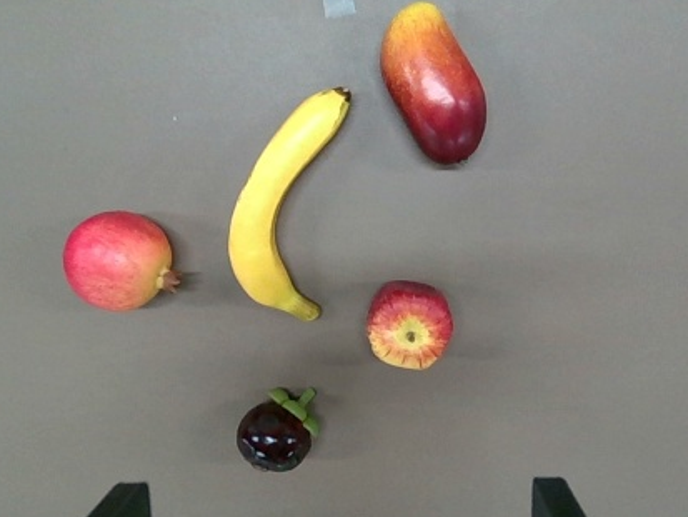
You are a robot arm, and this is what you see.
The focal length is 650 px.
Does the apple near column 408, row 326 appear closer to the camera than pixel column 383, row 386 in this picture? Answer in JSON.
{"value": true}
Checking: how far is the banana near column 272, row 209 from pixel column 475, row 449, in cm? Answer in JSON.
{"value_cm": 28.0}
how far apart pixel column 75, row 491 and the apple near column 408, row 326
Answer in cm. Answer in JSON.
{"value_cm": 35.0}
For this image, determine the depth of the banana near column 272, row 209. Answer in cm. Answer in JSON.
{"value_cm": 50.6}
